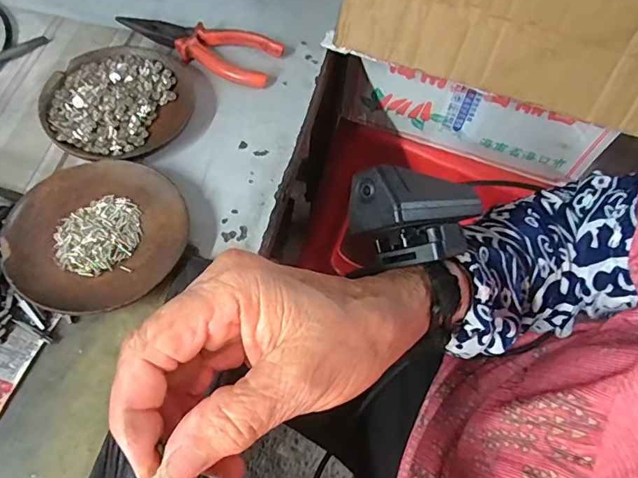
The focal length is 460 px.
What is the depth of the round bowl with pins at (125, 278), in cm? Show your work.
Edge pixels: (0, 234), (189, 234)
Actual size parallel to the image plane ≈ 12.7 cm
Size in pixels = 189 - 0 = 189 px
Distance = focal length × actual size / size in pixels = 460 × 12.7 / 189 = 30.9 cm
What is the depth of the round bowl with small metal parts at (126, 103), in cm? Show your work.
Edge pixels: (38, 103), (195, 103)
Actual size parallel to the image plane ≈ 12.5 cm
Size in pixels = 195 - 38 = 157 px
Distance = focal length × actual size / size in pixels = 460 × 12.5 / 157 = 36.6 cm
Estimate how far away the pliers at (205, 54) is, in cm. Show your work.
Edge pixels: (116, 17), (279, 57)
Actual size parallel to the image plane ≈ 14.6 cm
Size in pixels = √((279 - 116)² + (57 - 17)²) = 168 px
Distance = focal length × actual size / size in pixels = 460 × 14.6 / 168 = 40.0 cm
